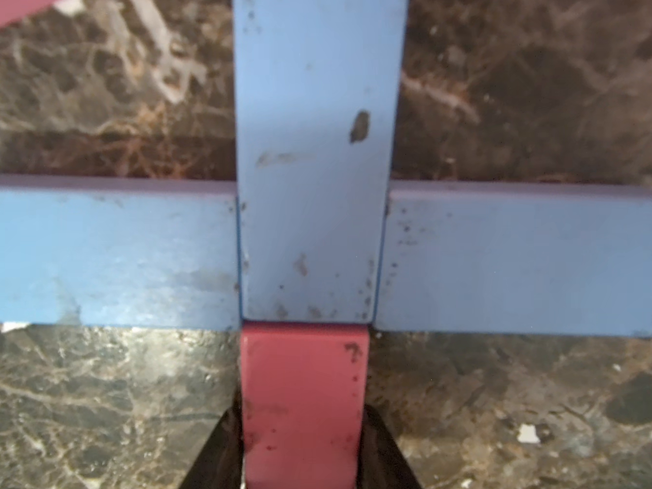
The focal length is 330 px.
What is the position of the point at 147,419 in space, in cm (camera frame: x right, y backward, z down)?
(-5.3, -9.3, 4.8)

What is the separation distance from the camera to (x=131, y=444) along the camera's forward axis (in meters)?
0.095

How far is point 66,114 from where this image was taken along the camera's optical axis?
66 millimetres

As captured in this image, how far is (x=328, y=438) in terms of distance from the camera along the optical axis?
80 mm

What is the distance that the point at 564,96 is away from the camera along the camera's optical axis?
74 mm

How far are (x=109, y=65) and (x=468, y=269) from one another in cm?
8.4

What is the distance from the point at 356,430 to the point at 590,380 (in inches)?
2.68

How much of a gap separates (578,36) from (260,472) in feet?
0.377

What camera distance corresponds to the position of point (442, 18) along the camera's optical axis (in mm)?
67

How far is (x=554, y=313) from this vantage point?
7.5 centimetres

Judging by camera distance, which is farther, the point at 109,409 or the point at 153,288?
the point at 109,409

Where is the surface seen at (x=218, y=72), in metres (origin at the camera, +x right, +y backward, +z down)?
(-0.023, -0.066, -0.034)

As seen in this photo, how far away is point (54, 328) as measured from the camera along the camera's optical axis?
0.268 feet

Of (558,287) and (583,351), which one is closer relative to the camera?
(558,287)

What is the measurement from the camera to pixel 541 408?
0.100 metres

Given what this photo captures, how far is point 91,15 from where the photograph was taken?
0.061m

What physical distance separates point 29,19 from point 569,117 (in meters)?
0.115

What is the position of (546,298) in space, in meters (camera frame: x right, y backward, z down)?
(0.045, -0.073, 0.010)

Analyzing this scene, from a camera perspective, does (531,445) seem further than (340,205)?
Yes

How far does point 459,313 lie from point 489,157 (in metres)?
0.033

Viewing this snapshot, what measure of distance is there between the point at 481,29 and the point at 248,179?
55mm
